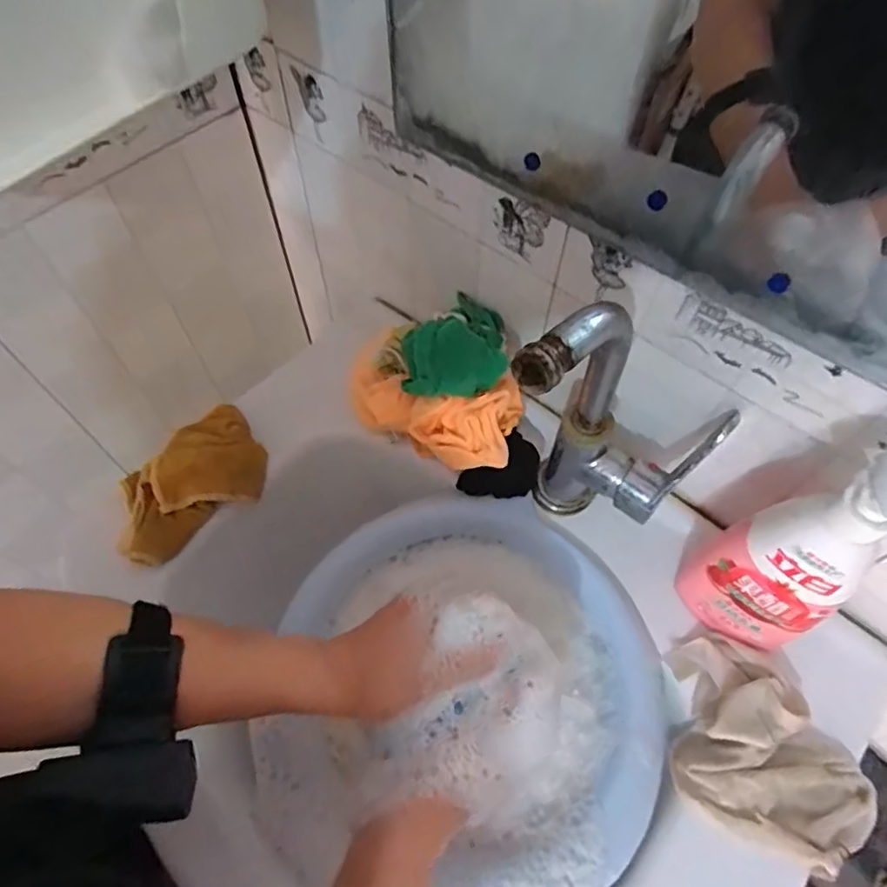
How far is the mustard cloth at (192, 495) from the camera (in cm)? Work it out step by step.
Endpoints: (119, 551), (265, 449)
True size: about 15.5 cm
Size in pixels = sqrt((265 - 119)^2 + (551 - 449)^2) = 178 px
Focal length: about 600 px
Distance = focal length * true size / size in pixels = 600 * 15.5 / 178 = 52.2 cm
